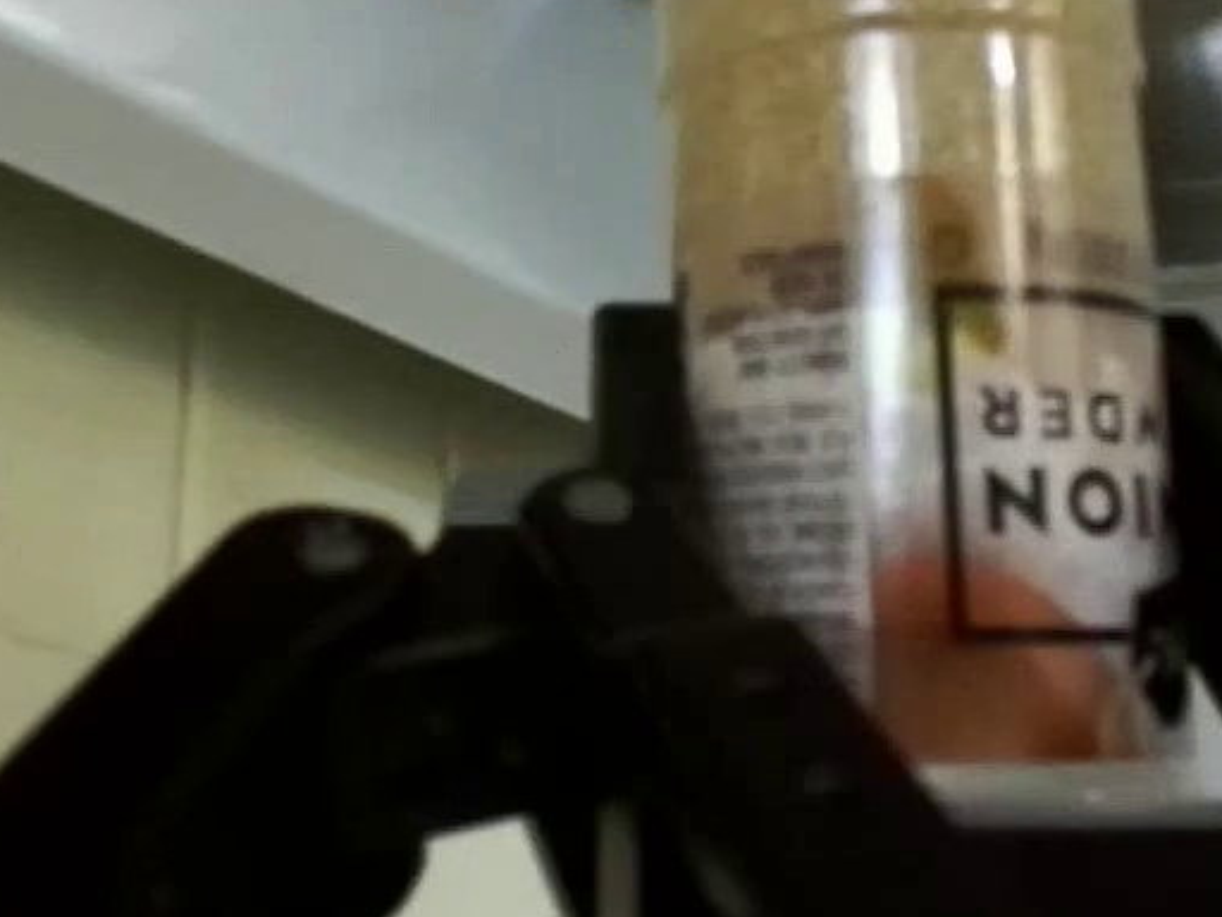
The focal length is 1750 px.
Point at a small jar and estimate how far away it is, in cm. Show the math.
Location: (900, 32)
Opposite edges: (687, 351), (1154, 319)
Span in pixels = √((1154 - 687)² + (351 - 319)²) = 468 px
Physical span ≈ 3.9 cm
Depth = focal length × physical span / span in pixels = 1750 × 3.9 / 468 = 14.6 cm
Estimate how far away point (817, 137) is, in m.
0.146
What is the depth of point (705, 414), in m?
0.146
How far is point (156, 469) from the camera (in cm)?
41.4
